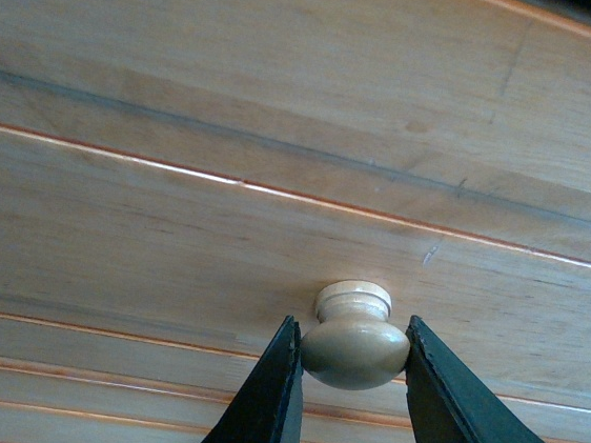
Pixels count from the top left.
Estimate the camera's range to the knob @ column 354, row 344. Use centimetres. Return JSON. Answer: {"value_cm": 8.6}
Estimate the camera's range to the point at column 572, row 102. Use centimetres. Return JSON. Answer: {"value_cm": 6.2}
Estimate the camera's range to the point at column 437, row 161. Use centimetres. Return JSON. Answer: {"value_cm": 7.1}
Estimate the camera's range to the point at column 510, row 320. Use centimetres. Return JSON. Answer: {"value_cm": 10.4}
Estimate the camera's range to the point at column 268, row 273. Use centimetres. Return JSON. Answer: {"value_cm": 9.5}
